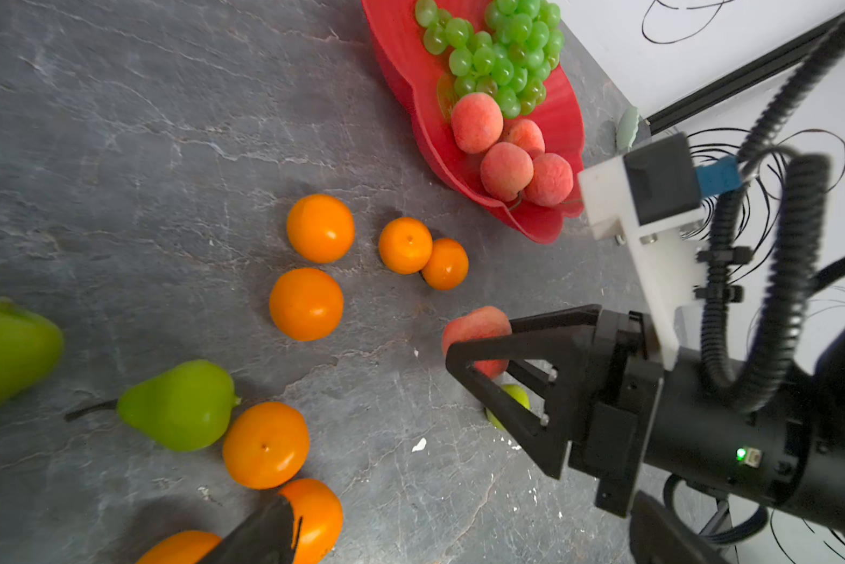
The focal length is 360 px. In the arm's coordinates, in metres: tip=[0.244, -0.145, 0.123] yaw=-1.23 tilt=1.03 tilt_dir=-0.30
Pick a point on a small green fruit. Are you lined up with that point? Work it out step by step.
Small green fruit: pixel (177, 405)
Spot straight below the gripper: (309, 471)
Error right in the picture ≈ -0.054 m
Error up in the picture ≈ 0.025 m
Picture right, in the arm's axes = (cos(yaw), sin(yaw)) = (cos(-1.23), sin(-1.23)) = (0.334, -0.942)
Picture up, in the arm's axes = (-sin(yaw), cos(yaw)) = (0.942, 0.334)
Move = error right × picture right + error up × picture up = -0.054 × (0.334, -0.942) + 0.025 × (0.942, 0.334) = (0.006, 0.059) m
Goal = tip + move = (0.244, -0.145) + (0.006, 0.059) = (0.250, -0.086) m
Distance to move = √(0.006² + 0.059²) = 0.059 m
Lined up (within 0.02 m)? 0.059 ≥ 0.02, so no
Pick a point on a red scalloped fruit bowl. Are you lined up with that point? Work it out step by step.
Red scalloped fruit bowl: pixel (393, 23)
Spot straight below the gripper: (309, 471)
Error right in the picture ≈ 0.027 m
Error up in the picture ≈ 0.271 m
Picture right, in the arm's axes = (cos(yaw), sin(yaw)) = (cos(-1.23), sin(-1.23)) = (0.334, -0.942)
Picture up, in the arm's axes = (-sin(yaw), cos(yaw)) = (0.942, 0.334)
Move = error right × picture right + error up × picture up = 0.027 × (0.334, -0.942) + 0.271 × (0.942, 0.334) = (0.264, 0.065) m
Goal = tip + move = (0.244, -0.145) + (0.264, 0.065) = (0.508, -0.080) m
Distance to move = √(0.264² + 0.065²) = 0.272 m
Lined up (within 0.02 m)? 0.272 ≥ 0.02, so no
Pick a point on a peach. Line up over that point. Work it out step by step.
Peach: pixel (475, 113)
Spot straight below the gripper: (309, 471)
Error right in the picture ≈ 0.091 m
Error up in the picture ≈ 0.228 m
Picture right, in the arm's axes = (cos(yaw), sin(yaw)) = (cos(-1.23), sin(-1.23)) = (0.334, -0.942)
Picture up, in the arm's axes = (-sin(yaw), cos(yaw)) = (0.942, 0.334)
Move = error right × picture right + error up × picture up = 0.091 × (0.334, -0.942) + 0.228 × (0.942, 0.334) = (0.245, -0.010) m
Goal = tip + move = (0.244, -0.145) + (0.245, -0.010) = (0.489, -0.155) m
Distance to move = √(0.245² + (-0.010)²) = 0.245 m
Lined up already (within 0.02 m)? 0.245 ≥ 0.02, so no
